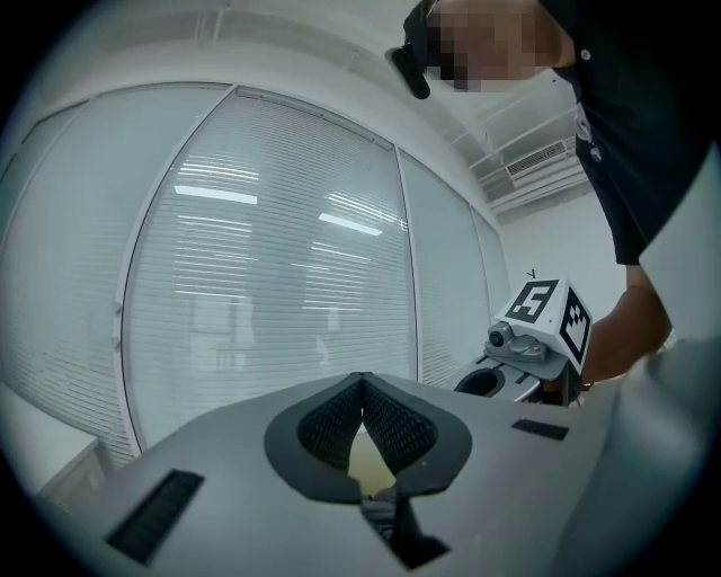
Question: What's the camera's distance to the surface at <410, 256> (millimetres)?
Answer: ~813 millimeters

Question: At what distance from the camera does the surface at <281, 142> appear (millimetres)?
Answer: ~552 millimeters

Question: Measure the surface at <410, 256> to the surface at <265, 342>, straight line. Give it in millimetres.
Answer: ~716 millimeters

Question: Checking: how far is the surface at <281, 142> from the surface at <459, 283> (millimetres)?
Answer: ~1246 millimeters

